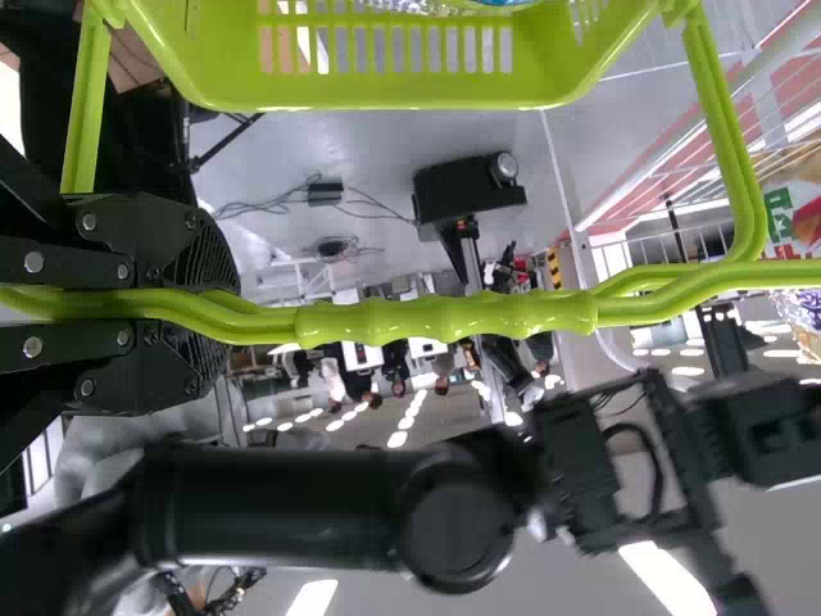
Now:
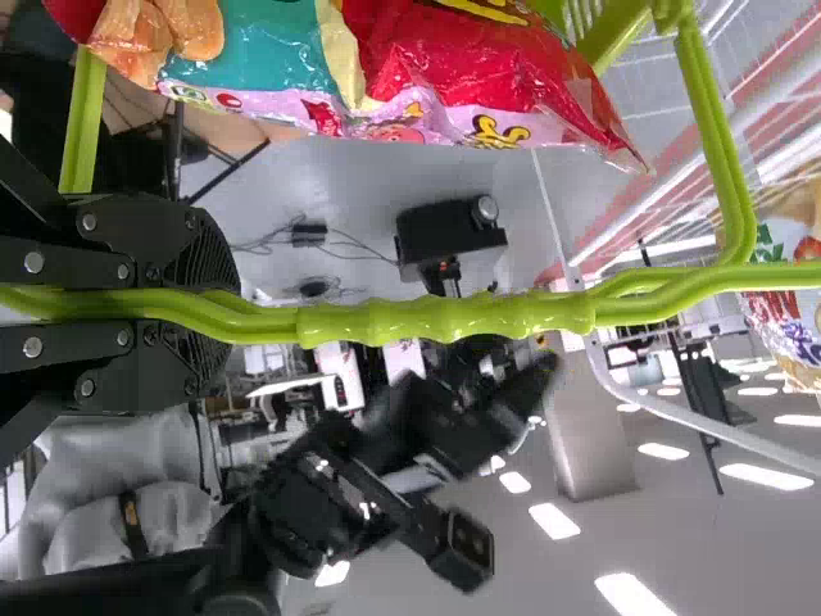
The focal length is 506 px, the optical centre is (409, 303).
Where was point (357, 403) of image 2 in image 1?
[377, 361]
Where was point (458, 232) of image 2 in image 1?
[477, 190]
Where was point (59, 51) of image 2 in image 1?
[61, 4]
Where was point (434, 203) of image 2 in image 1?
[452, 160]
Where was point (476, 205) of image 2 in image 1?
[495, 163]
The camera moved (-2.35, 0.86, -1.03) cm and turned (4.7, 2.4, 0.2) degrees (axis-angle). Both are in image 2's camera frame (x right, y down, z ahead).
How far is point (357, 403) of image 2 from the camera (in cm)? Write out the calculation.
Match in image 1: (377, 361)
Lens distortion: small
With the camera's turn undone = (377, 361) rotated by (-4.7, -2.4, -0.2) degrees = (355, 404)
Disparity in x = 355 - 357 = -2 px, too small to triangulate
Depth: about 580.8 cm
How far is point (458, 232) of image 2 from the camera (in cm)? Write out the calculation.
Match in image 1: (477, 190)
Lens distortion: small
With the camera's turn undone = (477, 190) rotated by (-4.7, -2.4, -0.2) degrees = (454, 233)
Disparity in x = 454 - 458 = -4 px, too small to triangulate
Depth: about 274.2 cm
